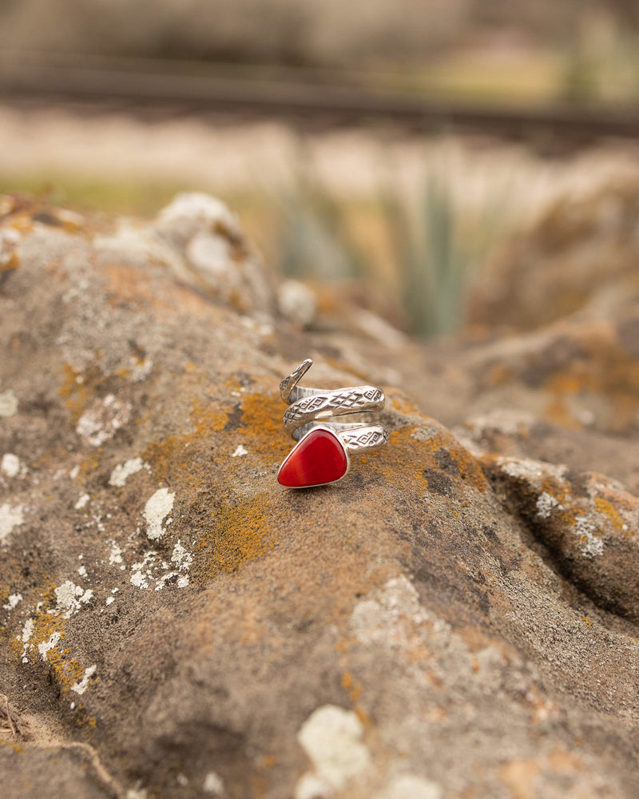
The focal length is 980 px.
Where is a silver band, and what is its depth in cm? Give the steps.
Location: (332, 407)
Edges: (279, 391), (387, 434)
Size in the image = sqrt((387 - 279)**2 + (434 - 391)**2) = 116 px
True size ~ 2.4 cm
Distance = focal length * true size / size in the image = 980 * 2.4 / 116 = 20.3 cm
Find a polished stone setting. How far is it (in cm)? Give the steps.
Location: (315, 460)
Edges: (279, 482), (342, 443)
Size in the image = sqrt((342 - 279)**2 + (482 - 443)**2) = 74 px
True size ~ 1.4 cm
Distance = focal length * true size / size in the image = 980 * 1.4 / 74 = 18.5 cm
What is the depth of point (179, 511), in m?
0.199
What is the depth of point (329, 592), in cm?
17.3
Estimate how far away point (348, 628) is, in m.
0.167
